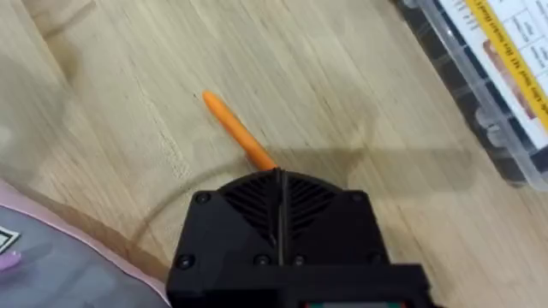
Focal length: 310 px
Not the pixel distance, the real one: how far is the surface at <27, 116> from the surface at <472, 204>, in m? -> My estimate is 0.321 meters.
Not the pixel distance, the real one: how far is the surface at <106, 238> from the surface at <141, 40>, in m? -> My estimate is 0.144 meters.
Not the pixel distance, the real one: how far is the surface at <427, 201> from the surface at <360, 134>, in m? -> My estimate is 0.065 meters.
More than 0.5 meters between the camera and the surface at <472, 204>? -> No.
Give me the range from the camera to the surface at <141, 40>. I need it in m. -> Looks like 0.225 meters.
